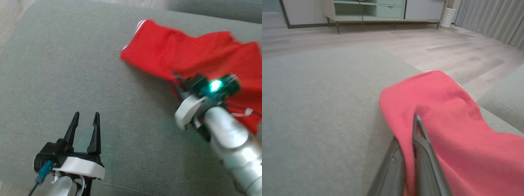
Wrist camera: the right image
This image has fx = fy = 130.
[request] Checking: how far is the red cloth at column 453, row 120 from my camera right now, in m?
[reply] 0.161 metres
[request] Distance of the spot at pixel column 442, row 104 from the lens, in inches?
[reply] 6.9 inches
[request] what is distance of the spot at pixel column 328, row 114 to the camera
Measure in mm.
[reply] 216 millimetres
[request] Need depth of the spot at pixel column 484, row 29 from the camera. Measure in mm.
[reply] 2909 millimetres
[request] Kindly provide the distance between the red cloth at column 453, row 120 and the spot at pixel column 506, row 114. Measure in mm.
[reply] 307 millimetres
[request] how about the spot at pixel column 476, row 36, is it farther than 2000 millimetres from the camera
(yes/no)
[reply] yes
